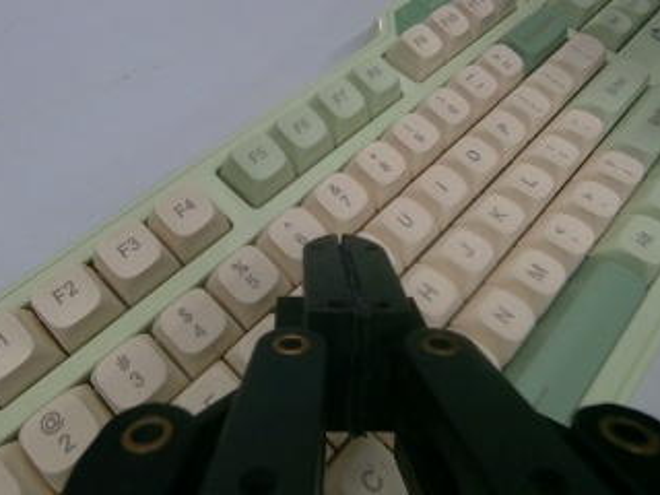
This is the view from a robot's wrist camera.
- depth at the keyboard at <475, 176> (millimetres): 152
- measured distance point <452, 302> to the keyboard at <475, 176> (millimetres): 48
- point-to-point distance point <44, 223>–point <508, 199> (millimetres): 166
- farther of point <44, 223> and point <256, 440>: point <44, 223>
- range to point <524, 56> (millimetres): 184
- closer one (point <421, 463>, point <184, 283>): point <421, 463>
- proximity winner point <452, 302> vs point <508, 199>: point <452, 302>
